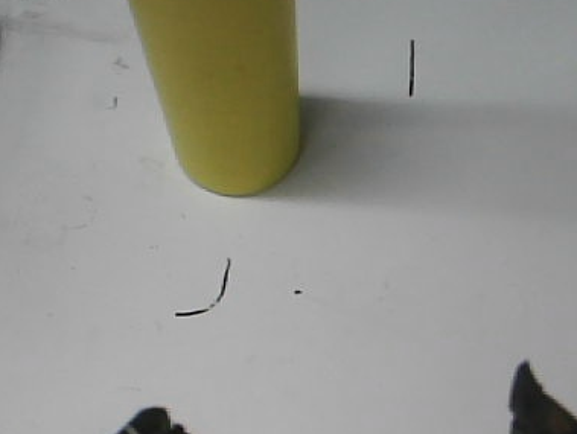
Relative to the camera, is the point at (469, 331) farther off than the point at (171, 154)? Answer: no
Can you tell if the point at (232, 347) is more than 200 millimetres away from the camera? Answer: yes
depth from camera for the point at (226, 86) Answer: Somewhere near 294 millimetres.
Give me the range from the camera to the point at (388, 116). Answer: 391 millimetres from the camera.
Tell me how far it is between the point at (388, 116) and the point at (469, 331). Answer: It's about 123 millimetres.
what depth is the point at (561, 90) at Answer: Roughly 396 millimetres from the viewpoint.
